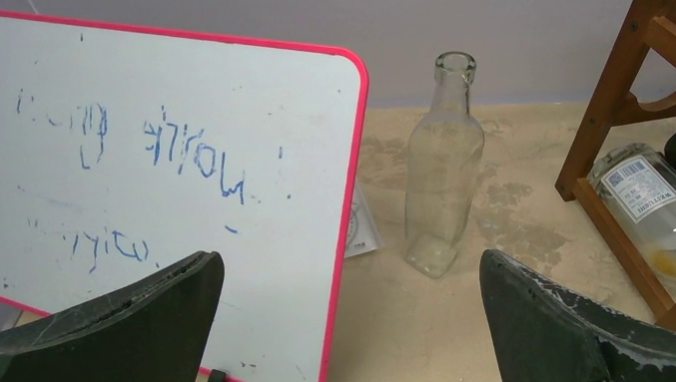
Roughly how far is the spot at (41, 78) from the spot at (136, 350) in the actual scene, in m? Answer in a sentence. Measured point to point, the spot at (41, 78) and the spot at (136, 350) are 0.429 m apart.
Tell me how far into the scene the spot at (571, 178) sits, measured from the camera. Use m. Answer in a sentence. Measured from the camera, the spot at (571, 178) is 0.510 m away.
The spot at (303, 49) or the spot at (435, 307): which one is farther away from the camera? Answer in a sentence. In terms of distance to the camera, between the spot at (303, 49) and the spot at (435, 307) the larger belongs to the spot at (435, 307).
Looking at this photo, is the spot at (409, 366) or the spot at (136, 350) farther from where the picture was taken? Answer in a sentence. Ranking the spot at (409, 366) and the spot at (136, 350) by depth, the farther comes out as the spot at (409, 366).
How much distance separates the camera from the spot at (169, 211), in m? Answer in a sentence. The estimated depth of the spot at (169, 211) from the camera is 0.394 m.
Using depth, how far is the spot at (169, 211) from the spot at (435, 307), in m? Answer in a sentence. The vector from the spot at (169, 211) to the spot at (435, 307) has a length of 0.283 m.
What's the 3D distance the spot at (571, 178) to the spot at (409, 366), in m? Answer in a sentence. A straight line from the spot at (571, 178) to the spot at (409, 366) would be 0.304 m long.
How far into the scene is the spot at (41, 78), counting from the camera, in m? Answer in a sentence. As far as I can tell, the spot at (41, 78) is 0.427 m from the camera.
